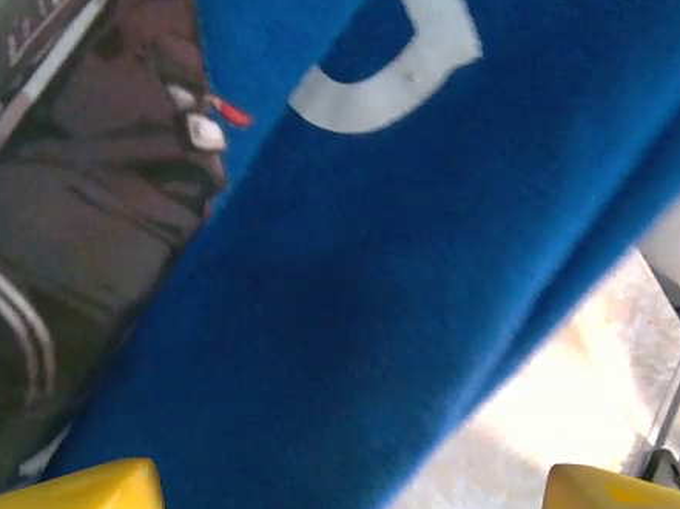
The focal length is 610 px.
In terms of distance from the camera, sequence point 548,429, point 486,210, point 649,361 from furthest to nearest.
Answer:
point 649,361 → point 548,429 → point 486,210

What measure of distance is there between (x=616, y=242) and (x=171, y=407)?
72 millimetres

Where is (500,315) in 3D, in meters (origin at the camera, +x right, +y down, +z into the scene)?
(0.023, 0.009, 0.086)

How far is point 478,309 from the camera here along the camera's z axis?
0.086 meters

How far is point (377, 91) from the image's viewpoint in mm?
88

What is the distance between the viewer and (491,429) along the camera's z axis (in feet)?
1.162

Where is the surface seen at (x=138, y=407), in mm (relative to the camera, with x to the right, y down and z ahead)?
(-33, 25, 98)

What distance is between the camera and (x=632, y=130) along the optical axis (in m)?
0.078

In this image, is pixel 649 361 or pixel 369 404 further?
pixel 649 361

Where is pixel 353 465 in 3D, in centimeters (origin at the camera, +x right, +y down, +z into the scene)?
(0.2, 3.2, 9.3)

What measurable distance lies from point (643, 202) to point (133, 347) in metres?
0.079

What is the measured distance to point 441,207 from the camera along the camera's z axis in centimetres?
8.6

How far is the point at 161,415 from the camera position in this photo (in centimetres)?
9.8

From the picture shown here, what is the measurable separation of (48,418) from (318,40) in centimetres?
7.1

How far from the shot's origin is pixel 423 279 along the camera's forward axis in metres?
0.087

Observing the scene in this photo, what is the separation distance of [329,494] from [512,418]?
30.2cm

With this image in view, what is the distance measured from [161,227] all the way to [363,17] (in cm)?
4.2

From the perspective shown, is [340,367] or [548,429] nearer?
[340,367]

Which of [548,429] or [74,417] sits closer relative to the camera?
[74,417]

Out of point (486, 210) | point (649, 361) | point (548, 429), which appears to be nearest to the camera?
point (486, 210)

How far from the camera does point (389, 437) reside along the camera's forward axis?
0.091 m

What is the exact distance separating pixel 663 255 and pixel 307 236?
61.6 cm

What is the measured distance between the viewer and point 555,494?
88 millimetres
